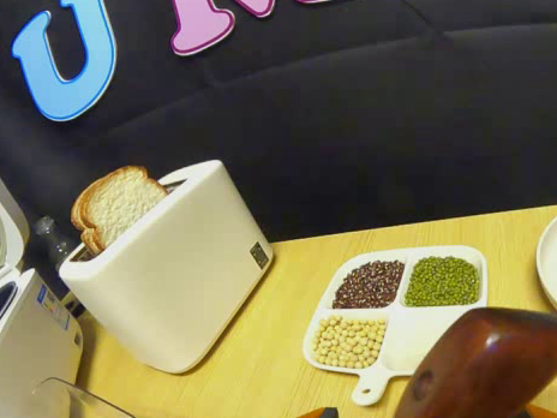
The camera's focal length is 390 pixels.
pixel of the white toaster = x=174, y=275
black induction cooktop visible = N
